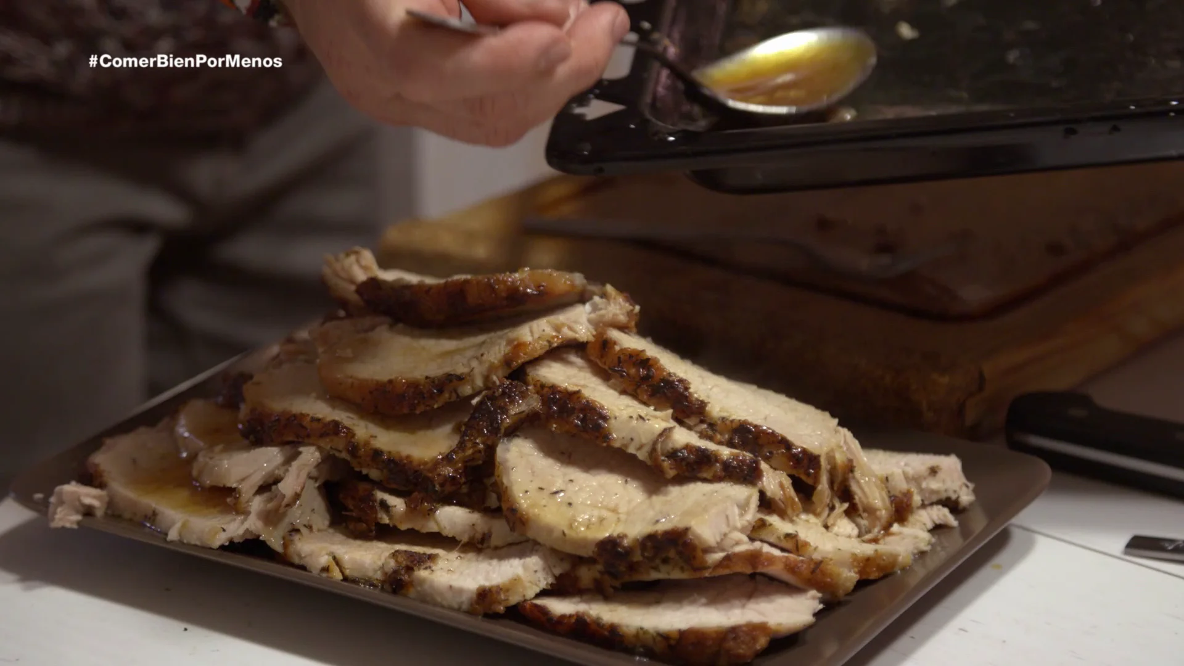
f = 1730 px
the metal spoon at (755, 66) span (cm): 19.3
